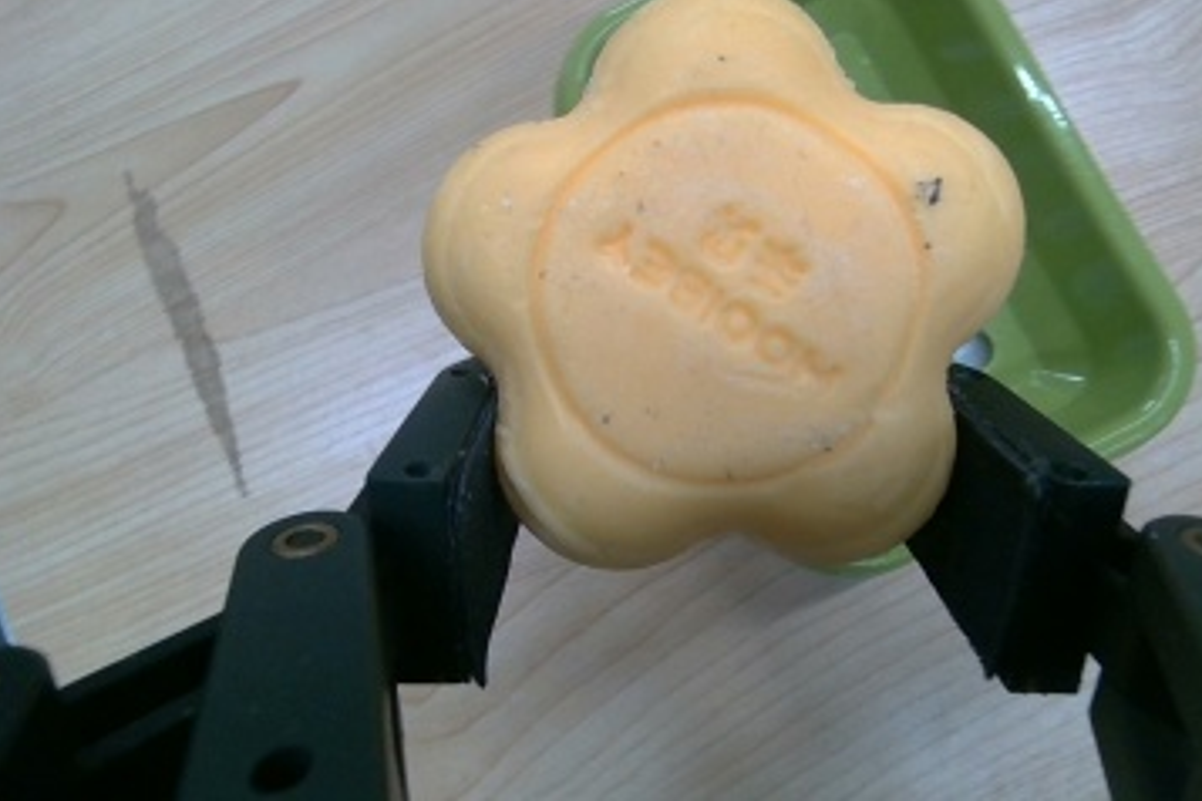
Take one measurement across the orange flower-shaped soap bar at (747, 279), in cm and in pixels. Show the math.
True size ≈ 5.9 cm
Opposite edges: (429, 279), (1011, 279)
Size in pixels = 1011 − 429 = 582 px
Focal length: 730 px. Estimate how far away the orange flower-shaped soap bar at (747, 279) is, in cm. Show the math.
Depth = focal length × true size / size in pixels = 730 × 5.9 / 582 = 7.4 cm
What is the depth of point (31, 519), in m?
0.190
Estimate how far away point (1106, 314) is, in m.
0.149
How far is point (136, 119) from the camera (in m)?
0.198
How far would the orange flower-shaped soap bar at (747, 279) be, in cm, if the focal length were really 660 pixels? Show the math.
Depth = focal length × true size / size in pixels = 660 × 5.9 / 582 = 6.7 cm
